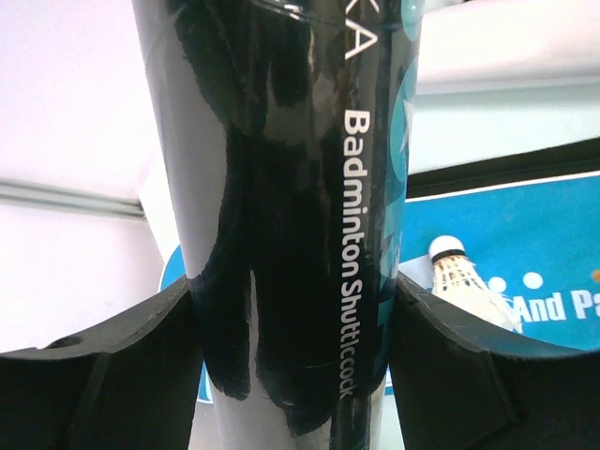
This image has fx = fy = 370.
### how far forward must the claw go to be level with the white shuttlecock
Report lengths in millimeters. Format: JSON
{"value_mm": 53}

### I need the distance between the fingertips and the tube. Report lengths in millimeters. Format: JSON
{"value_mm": 91}

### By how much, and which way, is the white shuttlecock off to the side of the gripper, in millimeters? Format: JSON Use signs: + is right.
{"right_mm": 114}

